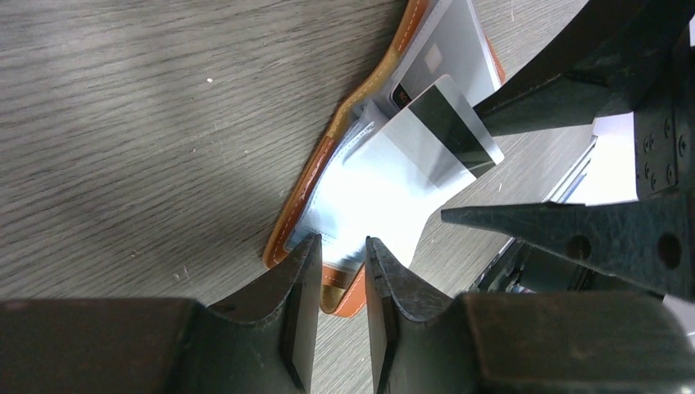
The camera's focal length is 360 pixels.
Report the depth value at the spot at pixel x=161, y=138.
99 millimetres
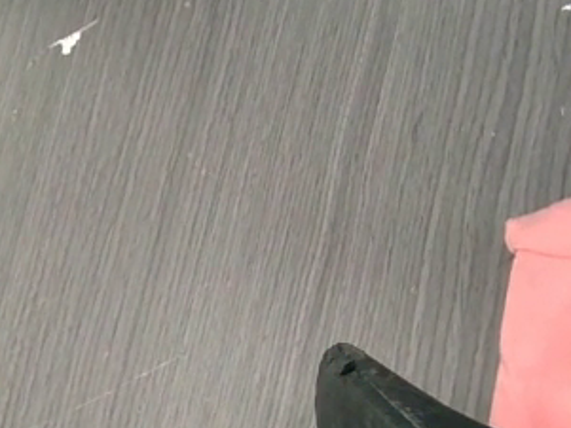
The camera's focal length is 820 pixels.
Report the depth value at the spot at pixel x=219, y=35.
325 millimetres
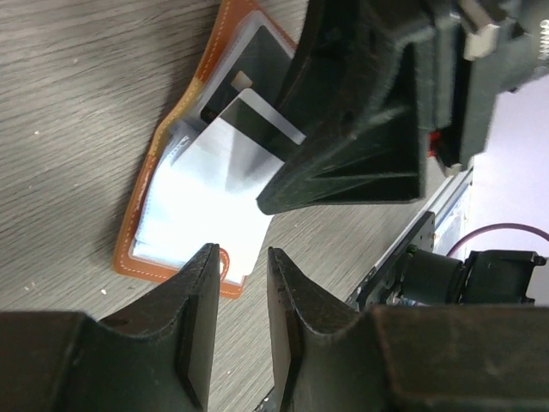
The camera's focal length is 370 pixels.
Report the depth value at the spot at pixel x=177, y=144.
174 millimetres
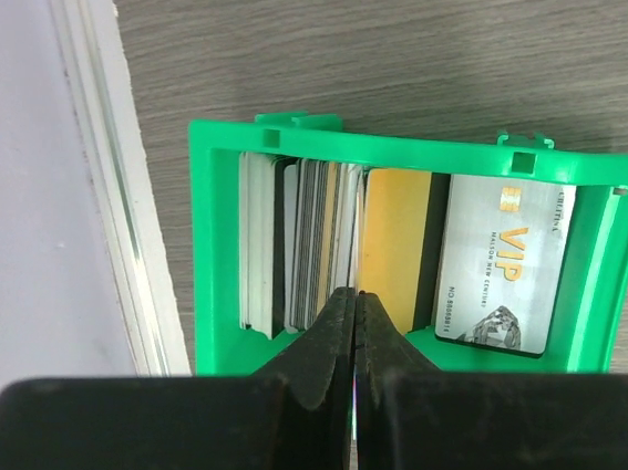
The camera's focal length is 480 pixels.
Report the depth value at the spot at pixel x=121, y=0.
273 millimetres
